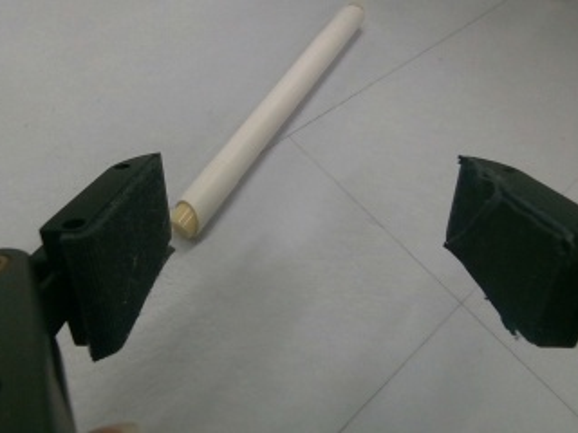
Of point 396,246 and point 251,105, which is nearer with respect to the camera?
point 396,246

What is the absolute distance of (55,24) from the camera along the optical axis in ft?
0.612

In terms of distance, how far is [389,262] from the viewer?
0.141 m

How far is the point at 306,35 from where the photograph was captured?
19.7 cm

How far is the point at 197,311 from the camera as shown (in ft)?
0.417

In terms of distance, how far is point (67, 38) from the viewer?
18.3cm

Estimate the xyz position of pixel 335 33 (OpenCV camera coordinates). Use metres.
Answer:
(0.022, -0.086, 0.183)

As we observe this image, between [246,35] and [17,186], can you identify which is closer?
[17,186]

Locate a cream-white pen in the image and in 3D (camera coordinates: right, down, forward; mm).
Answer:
(262, 127), at (-10, -35, 155)

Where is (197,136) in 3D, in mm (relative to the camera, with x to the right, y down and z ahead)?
(-38, -33, 161)

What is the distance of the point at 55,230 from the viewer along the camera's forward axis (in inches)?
2.74

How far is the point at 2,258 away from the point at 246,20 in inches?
6.74

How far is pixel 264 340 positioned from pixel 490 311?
7.9 cm

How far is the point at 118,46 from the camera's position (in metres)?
0.183

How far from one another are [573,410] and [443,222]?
7.1 cm

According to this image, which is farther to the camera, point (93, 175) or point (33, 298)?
point (93, 175)

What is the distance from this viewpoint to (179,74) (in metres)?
0.177

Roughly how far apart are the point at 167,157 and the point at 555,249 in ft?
0.432
